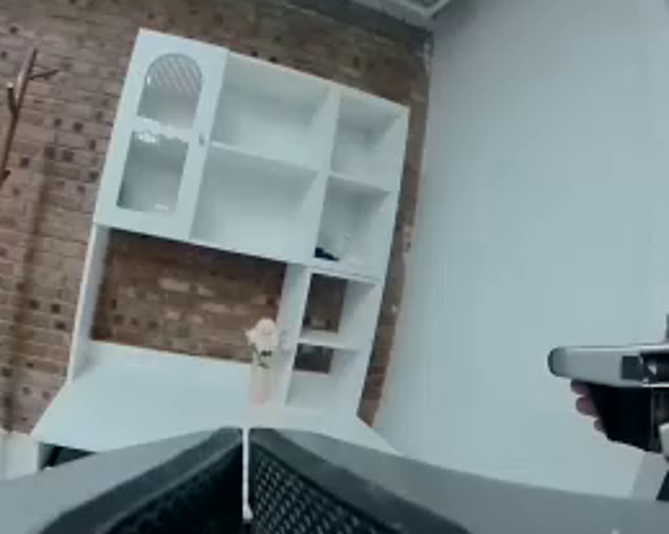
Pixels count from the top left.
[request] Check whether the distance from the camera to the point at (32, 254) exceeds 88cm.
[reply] Yes.
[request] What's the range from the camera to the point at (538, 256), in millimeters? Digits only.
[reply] 1268
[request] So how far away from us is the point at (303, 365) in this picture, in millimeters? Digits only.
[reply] 1594
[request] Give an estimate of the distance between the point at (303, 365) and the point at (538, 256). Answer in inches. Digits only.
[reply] 37.8
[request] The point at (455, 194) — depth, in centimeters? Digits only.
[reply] 163.6
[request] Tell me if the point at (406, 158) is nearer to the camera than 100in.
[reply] Yes.
